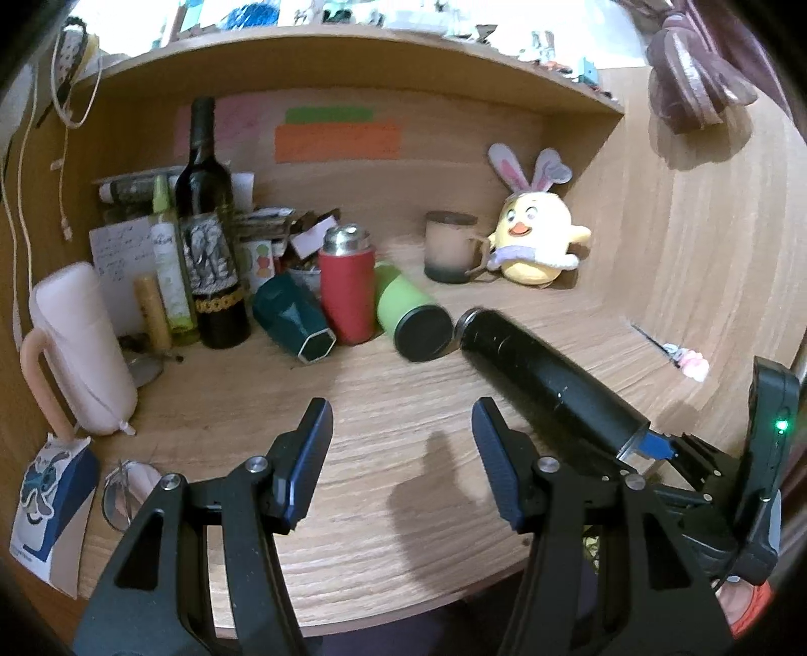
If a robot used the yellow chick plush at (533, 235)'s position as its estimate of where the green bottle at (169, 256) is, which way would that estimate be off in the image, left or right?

Right.

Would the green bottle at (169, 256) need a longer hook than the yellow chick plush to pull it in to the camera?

No.

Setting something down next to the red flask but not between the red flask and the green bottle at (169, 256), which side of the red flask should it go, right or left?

Right.

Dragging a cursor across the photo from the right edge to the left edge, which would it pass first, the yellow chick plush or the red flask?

The yellow chick plush.

